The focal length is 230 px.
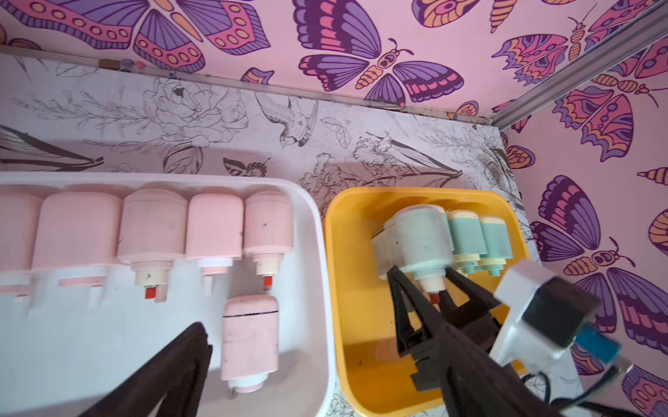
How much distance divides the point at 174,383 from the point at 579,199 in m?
0.692

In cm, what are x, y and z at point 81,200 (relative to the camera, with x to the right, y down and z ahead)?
(-21.0, -0.3, 20.3)

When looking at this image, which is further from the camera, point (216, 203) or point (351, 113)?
point (351, 113)

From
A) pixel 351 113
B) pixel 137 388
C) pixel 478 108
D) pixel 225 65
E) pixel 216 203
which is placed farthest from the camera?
pixel 478 108

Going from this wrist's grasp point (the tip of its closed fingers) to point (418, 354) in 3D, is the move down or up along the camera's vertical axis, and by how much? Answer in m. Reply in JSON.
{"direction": "down", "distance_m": 0.072}

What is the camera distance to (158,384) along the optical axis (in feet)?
0.226

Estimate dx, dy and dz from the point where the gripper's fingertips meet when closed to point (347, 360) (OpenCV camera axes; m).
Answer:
(0.033, 0.144, 0.215)

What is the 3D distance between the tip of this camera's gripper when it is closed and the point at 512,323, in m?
0.147

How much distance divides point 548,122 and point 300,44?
56.0 cm

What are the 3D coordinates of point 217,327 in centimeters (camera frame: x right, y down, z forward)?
(-12.3, 13.6, 27.5)

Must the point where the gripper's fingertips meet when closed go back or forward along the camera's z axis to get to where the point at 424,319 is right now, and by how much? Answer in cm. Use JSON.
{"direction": "forward", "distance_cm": 10.7}

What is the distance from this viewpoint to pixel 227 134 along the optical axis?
1.121 feet

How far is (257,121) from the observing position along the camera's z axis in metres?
0.362

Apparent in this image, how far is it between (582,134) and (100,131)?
2.671 feet

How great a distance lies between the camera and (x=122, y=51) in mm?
325

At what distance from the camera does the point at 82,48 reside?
0.313m

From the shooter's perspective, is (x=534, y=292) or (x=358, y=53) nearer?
(x=534, y=292)

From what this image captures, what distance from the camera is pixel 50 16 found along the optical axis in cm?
27.6

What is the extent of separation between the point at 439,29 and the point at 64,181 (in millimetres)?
491

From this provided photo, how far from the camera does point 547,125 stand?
51.6cm

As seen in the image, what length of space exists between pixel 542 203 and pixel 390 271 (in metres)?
0.512

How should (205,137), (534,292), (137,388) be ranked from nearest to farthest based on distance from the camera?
(137,388), (534,292), (205,137)

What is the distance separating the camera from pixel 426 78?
444mm

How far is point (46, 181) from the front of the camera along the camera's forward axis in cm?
20.1

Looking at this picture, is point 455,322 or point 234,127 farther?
point 234,127

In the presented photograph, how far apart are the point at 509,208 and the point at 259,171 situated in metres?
0.411

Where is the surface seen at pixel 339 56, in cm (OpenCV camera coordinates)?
(2.6, -22.3, 37.7)
